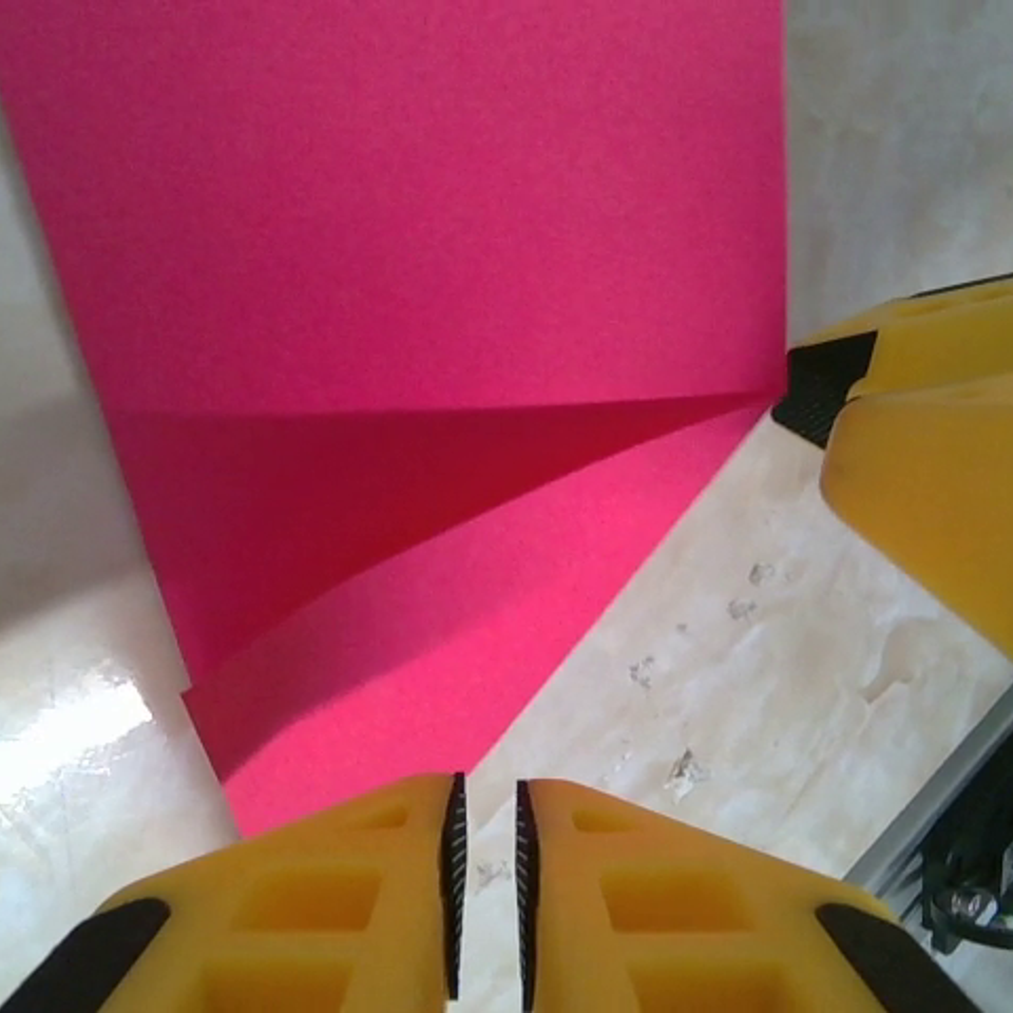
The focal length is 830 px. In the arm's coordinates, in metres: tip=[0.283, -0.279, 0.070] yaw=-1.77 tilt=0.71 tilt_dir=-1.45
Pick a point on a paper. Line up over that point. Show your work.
Paper: at (437, 359)
Where the gripper would land: (282, 661)
Gap right in the image ≈ 0.029 m
Gap up in the image ≈ 0.047 m
Image right, in the arm's axes = (cos(yaw), sin(yaw)) = (cos(-1.77), sin(-1.77)) = (-0.198, -0.980)
Image up, in the arm's axes = (-sin(yaw), cos(yaw)) = (0.980, -0.198)
Move = gap right × image right + gap up × image up = 0.029 × (-0.198, -0.980) + 0.047 × (0.980, -0.198) = (0.040, -0.038) m
Target = tip + move = (0.283, -0.279) + (0.040, -0.038) = (0.323, -0.317) m
Distance to move = √(0.040² + (-0.038)²) = 0.055 m
Lined up before the move (within 0.02 m)? 0.055 ≥ 0.02, so no
